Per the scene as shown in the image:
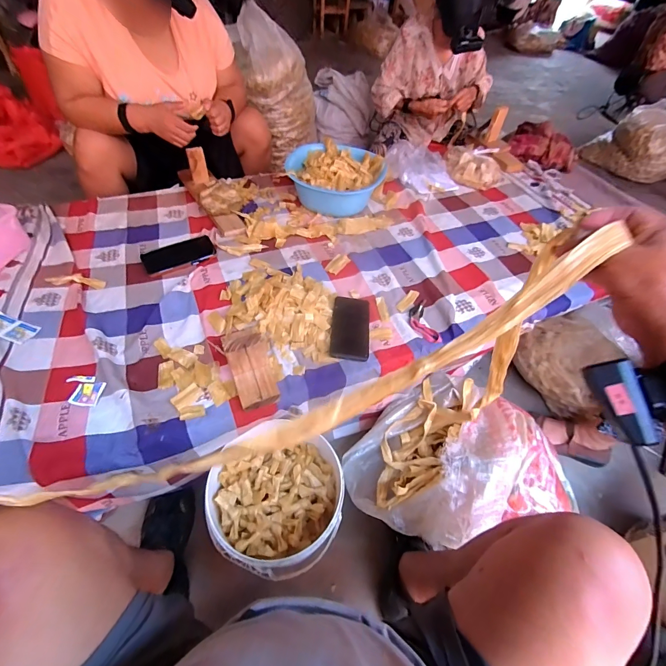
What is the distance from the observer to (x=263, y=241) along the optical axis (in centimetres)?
88.1

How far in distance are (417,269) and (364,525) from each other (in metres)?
0.610

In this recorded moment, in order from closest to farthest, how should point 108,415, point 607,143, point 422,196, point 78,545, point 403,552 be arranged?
point 78,545
point 108,415
point 403,552
point 422,196
point 607,143

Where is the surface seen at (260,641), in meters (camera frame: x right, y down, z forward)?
(-0.068, 0.287, 0.325)

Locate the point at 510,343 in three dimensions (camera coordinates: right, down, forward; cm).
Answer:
(27.8, 1.7, 54.8)

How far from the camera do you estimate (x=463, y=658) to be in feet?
1.269

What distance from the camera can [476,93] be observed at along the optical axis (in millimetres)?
1318

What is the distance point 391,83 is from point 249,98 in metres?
0.531

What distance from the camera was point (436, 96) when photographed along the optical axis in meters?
1.327

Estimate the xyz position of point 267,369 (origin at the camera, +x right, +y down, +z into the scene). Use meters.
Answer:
(-0.120, 0.066, 0.640)

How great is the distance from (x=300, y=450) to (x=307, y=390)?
7.39 inches

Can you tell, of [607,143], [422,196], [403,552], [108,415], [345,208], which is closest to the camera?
[108,415]

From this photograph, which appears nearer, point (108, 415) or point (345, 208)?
point (108, 415)

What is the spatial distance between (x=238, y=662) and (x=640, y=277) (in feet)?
1.546

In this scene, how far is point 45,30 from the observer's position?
823mm

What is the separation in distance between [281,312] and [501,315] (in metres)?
0.460

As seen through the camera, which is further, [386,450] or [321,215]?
[321,215]

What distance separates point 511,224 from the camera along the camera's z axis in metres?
0.967

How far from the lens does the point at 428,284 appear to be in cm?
81.0

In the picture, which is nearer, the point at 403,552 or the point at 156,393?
the point at 156,393

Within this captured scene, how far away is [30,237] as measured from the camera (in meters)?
0.831

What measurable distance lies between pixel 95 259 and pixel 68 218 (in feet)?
0.653

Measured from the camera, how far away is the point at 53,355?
0.649 meters
